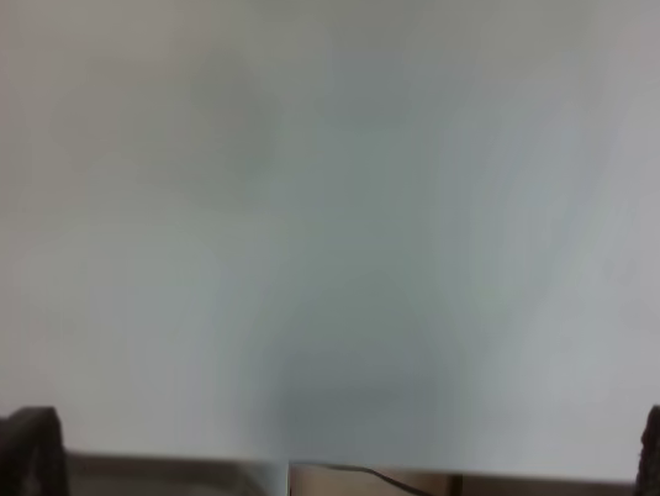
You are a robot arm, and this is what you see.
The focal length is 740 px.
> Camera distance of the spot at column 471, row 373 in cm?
32.4 cm
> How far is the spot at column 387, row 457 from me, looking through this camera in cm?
33.1 cm
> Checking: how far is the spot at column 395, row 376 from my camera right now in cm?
32.4 cm
